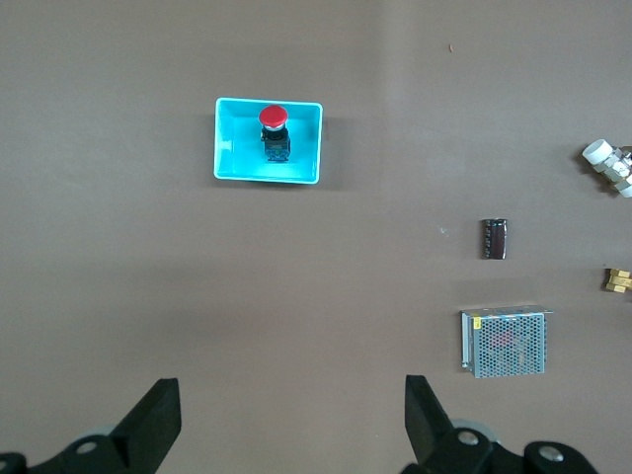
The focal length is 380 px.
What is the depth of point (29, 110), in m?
0.578
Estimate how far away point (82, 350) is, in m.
0.620
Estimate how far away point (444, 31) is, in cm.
56.7
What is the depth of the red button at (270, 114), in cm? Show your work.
Physical size ~ 3.5 cm
Endpoints: (261, 110), (285, 122)
Apparent size = sqrt((285 - 261)**2 + (122 - 110)**2) = 27 px
Distance = focal length * physical size / apparent size = 380 * 3.5 / 27 = 49.3 cm
